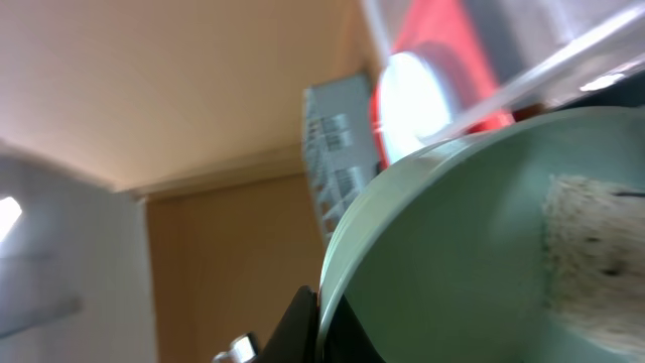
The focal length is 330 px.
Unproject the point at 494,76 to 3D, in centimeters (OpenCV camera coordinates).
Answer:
(13.1, -7.8, 24.2)

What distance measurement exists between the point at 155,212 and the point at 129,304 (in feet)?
5.788

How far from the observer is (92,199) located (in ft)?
8.789

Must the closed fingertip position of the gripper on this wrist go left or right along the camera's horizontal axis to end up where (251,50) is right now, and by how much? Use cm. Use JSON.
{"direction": "left", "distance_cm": 13.2}

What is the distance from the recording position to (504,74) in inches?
9.10

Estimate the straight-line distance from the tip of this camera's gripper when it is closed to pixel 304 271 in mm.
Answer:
1073

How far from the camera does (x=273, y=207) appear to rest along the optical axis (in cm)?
119.5

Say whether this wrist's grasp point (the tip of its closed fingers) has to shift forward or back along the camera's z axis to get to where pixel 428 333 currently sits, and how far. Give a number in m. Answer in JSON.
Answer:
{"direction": "forward", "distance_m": 0.032}

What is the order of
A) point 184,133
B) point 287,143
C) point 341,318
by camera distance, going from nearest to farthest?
point 341,318 < point 184,133 < point 287,143

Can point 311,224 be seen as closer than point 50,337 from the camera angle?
Yes

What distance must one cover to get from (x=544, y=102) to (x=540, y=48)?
33 mm

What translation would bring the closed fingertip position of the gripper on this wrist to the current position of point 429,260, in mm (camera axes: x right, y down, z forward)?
(41, -5, 26)

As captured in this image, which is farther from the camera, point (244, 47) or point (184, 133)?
point (184, 133)

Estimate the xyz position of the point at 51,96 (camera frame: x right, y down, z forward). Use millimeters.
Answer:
(-517, -163, 625)

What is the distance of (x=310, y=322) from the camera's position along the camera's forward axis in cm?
7.0

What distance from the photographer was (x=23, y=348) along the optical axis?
2353mm

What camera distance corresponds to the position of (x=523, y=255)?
0.124 m

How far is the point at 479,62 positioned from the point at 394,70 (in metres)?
0.143

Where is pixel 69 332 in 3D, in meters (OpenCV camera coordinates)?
(-1.876, 1.135, 2.424)

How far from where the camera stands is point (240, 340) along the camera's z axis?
21.70 inches

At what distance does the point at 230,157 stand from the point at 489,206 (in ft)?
3.619

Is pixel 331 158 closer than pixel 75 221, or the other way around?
pixel 331 158

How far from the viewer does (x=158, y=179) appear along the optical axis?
1195 millimetres

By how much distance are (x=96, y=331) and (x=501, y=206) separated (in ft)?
10.202

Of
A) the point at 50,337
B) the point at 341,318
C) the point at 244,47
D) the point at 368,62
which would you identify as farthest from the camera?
the point at 50,337

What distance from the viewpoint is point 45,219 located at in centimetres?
260.6

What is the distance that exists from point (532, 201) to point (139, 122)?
857mm
